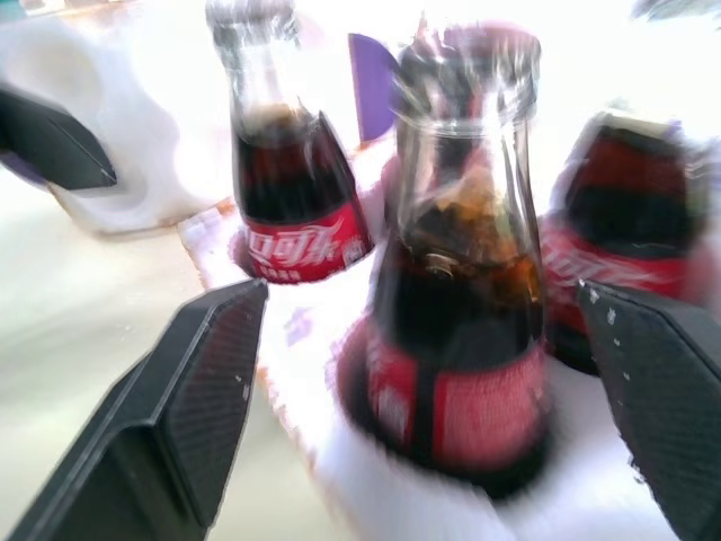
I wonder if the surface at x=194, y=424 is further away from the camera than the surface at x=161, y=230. no
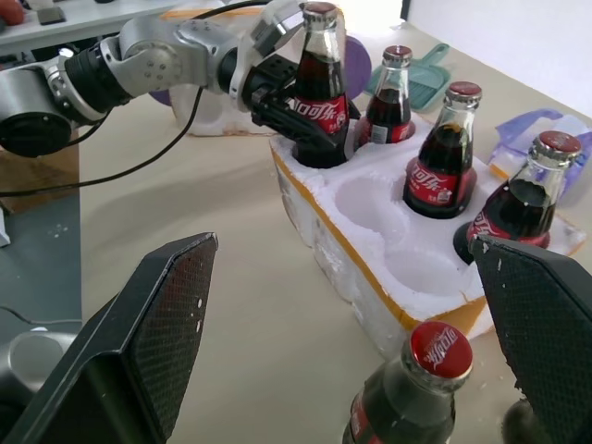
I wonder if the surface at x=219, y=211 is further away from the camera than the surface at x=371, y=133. yes
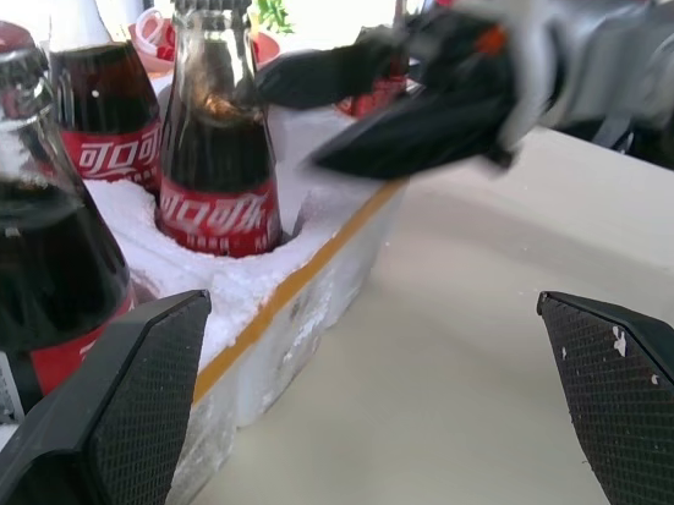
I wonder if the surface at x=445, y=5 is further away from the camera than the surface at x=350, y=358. no
